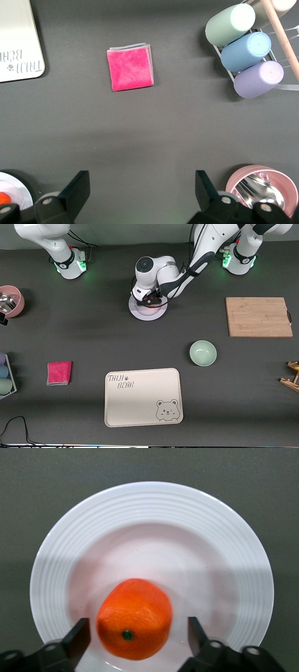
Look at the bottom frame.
lens-to-spot at (43,469) distance (centimeters) = 16.7
distance from camera to the glossy white ridged-rim plate at (70,542) (centimeters) = 15.4
distance from camera to the spot at (193,514) (centimeters) = 15.0
